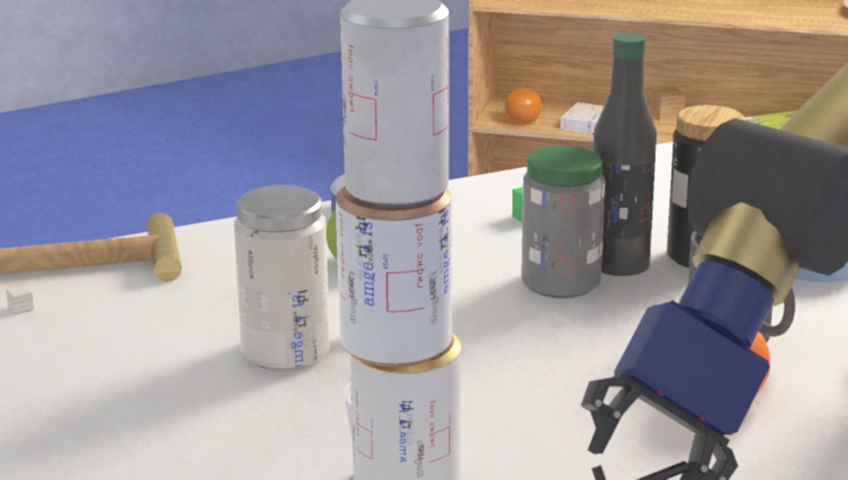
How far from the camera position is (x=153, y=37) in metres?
4.315

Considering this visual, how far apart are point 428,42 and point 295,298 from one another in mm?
470

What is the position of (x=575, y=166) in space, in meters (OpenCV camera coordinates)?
(0.139, -0.067, 1.571)

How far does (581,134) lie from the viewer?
10.807 ft

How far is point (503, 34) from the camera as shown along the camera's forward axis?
11.345 feet

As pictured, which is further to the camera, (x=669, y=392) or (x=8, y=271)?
(x=8, y=271)

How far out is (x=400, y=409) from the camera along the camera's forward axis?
112.3 centimetres

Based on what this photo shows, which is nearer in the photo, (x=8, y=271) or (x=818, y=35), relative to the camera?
(x=8, y=271)

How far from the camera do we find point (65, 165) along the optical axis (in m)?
3.852

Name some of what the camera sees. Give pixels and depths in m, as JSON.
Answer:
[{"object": "hammer", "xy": [103, 252], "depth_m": 1.673}, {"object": "bottle", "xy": [627, 162], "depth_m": 1.609}]

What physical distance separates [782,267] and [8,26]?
3.246 m

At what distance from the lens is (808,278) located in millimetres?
1644

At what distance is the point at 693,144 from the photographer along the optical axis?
1.617 m

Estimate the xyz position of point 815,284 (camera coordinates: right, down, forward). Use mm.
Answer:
(374, 43, 1637)

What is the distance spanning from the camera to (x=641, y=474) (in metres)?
1.327

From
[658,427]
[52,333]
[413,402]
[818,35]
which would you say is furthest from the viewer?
[818,35]

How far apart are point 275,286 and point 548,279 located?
28.8 centimetres

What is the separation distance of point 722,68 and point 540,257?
6.138ft
